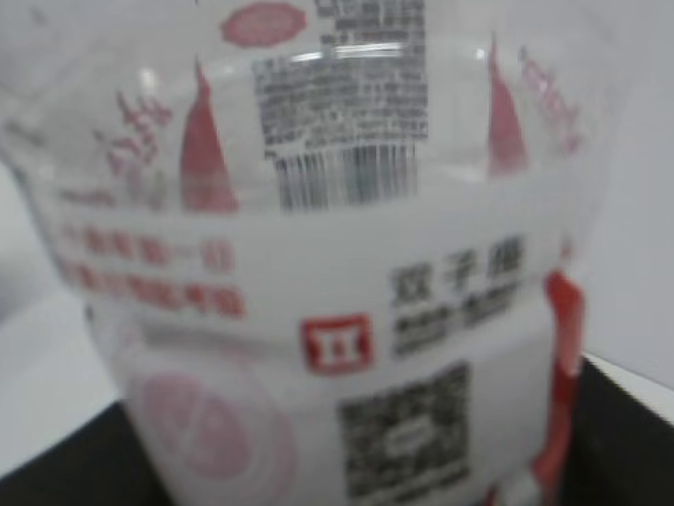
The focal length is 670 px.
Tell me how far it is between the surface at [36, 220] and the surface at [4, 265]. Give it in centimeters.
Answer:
around 4.5cm
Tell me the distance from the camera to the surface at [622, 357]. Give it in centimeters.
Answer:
around 39.2cm
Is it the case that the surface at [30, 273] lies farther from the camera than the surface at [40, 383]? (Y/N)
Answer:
Y
